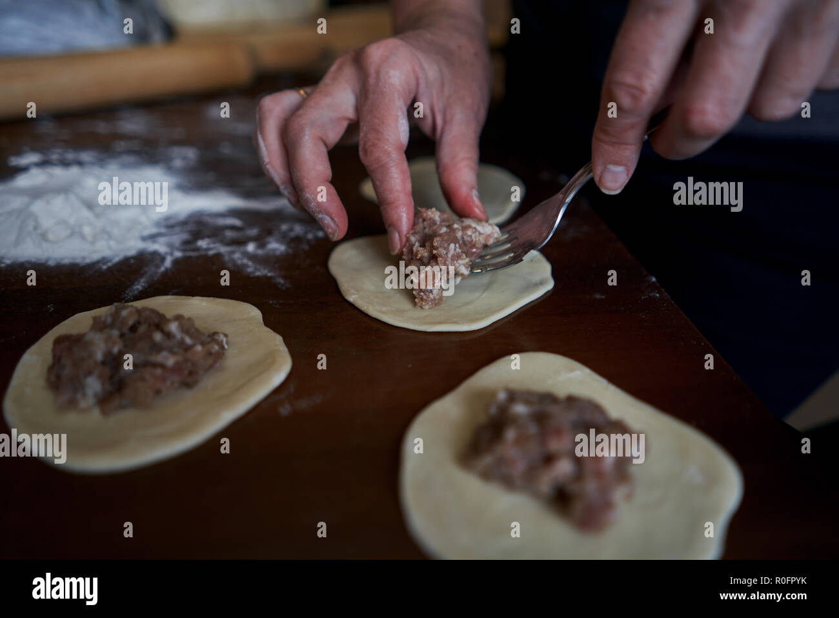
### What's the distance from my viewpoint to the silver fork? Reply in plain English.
Close to 25.3 cm.

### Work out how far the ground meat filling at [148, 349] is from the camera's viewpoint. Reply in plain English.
Roughly 21.2 cm from the viewpoint.

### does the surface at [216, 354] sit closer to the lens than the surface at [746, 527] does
no

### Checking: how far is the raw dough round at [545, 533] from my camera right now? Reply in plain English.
Depth: 17.6 cm.

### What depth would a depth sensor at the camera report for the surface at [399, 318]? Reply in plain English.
Approximately 24.2 cm.

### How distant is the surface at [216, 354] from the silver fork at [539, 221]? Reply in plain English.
About 12.2 cm.

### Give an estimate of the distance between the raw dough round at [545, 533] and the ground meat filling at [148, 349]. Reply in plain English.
Around 12.8 cm.

